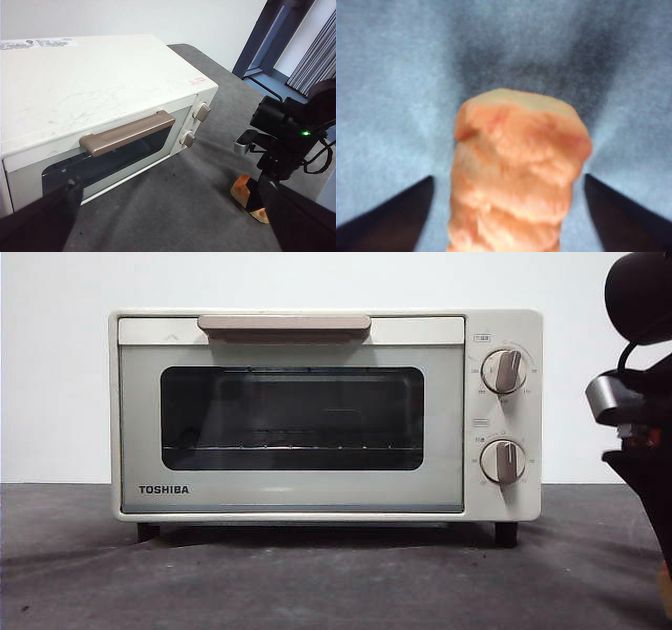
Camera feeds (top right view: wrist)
<question>left/right + up/down from the gripper axis to the bread at (519,174)
(Unit: centimeters)</question>
<answer>right: 0.3 cm, up: 2.4 cm</answer>
